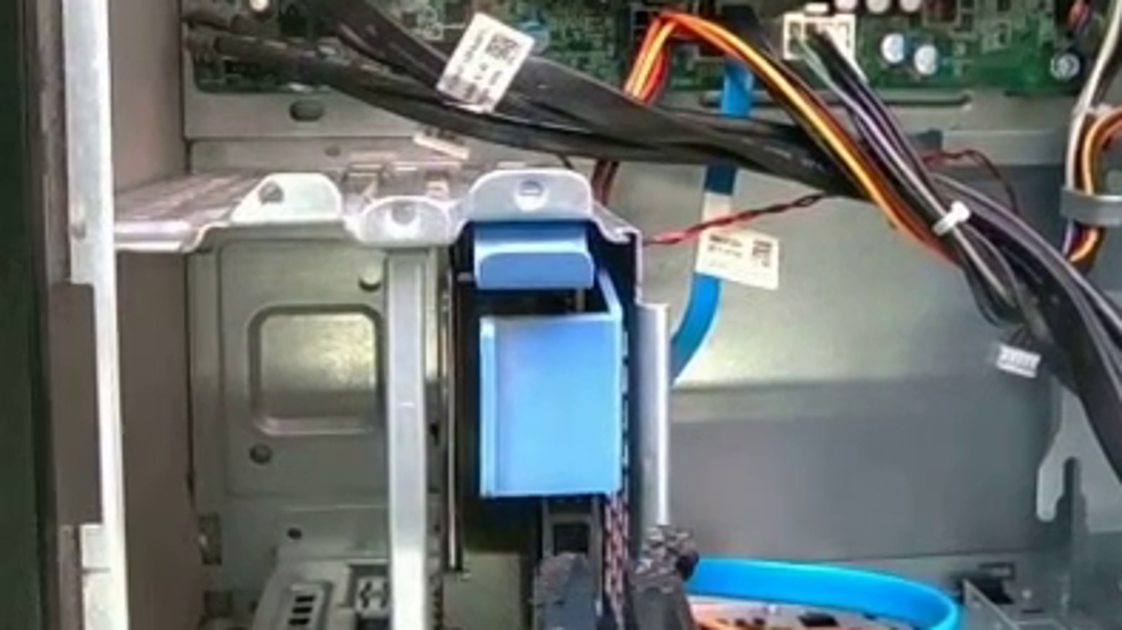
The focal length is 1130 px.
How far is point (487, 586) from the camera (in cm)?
16.9
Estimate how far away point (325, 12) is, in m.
0.244
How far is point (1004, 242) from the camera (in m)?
0.256
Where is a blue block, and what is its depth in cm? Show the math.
Pixel: (549, 364)
Endpoints: (551, 316), (551, 495)
Apparent size = 495 - 316 = 179 px
True size ~ 2.6 cm
Depth = focal length * true size / apparent size = 1130 * 2.6 / 179 = 16.4 cm
